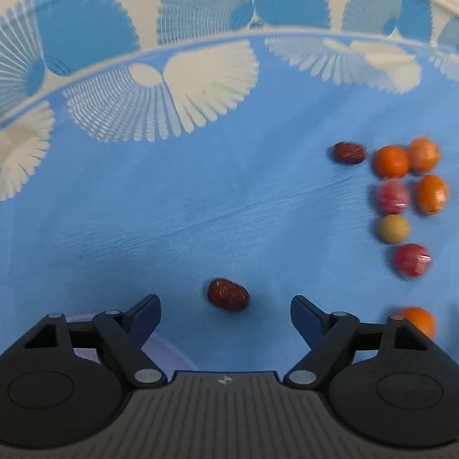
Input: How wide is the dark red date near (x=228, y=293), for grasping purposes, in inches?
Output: My estimate is 0.9in.
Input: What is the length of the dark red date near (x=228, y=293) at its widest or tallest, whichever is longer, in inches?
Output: 1.3in, roughly.
